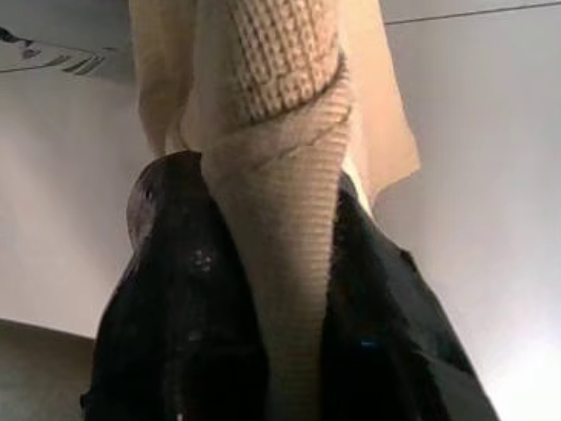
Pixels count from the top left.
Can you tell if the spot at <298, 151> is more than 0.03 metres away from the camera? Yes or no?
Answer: yes
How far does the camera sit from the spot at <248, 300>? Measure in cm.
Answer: 6.1 centimetres
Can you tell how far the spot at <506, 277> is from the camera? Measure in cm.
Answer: 70.7 centimetres
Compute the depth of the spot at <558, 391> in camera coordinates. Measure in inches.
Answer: 25.9 inches
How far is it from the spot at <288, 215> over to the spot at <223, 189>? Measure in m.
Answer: 0.008 metres
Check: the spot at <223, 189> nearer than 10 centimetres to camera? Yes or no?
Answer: yes
